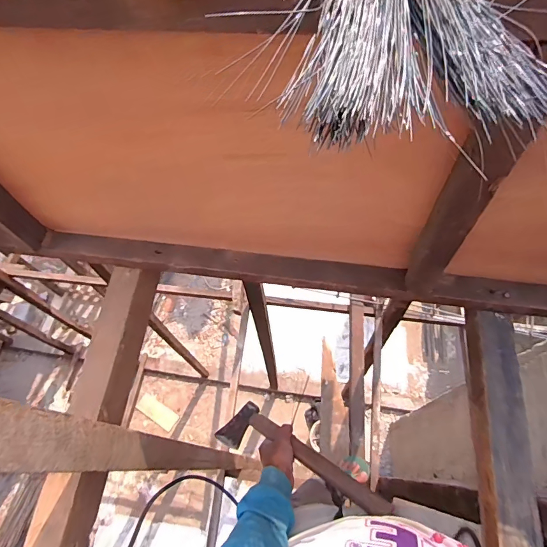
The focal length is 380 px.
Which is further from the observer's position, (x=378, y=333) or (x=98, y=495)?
(x=378, y=333)

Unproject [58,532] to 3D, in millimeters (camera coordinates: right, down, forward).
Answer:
(-264, 319, 466)

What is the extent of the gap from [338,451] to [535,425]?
656 millimetres

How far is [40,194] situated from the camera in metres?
0.556

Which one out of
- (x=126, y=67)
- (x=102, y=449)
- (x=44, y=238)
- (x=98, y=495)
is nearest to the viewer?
(x=126, y=67)

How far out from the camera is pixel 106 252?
0.616 metres

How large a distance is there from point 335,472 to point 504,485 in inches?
11.24

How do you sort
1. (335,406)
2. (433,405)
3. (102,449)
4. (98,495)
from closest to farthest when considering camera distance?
(102,449) < (98,495) < (335,406) < (433,405)

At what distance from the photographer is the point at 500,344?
53.1 centimetres

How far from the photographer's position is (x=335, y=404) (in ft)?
4.918

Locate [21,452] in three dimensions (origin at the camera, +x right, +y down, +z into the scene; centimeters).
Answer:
(-19.4, 13.8, 29.1)

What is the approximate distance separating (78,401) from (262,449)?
14.07 inches

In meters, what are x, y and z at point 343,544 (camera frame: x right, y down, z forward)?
(0.057, 0.220, 0.308)

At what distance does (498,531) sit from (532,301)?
0.963 ft

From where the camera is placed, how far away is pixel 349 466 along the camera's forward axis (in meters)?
1.390

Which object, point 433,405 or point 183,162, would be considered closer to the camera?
point 183,162

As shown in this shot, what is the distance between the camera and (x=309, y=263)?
1.897ft

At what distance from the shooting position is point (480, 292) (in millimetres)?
542

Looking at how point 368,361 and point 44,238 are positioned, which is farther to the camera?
point 368,361

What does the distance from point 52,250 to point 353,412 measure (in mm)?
1240

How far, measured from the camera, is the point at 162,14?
25.8cm

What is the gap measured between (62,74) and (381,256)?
42.0 centimetres

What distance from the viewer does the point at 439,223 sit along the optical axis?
0.415 meters
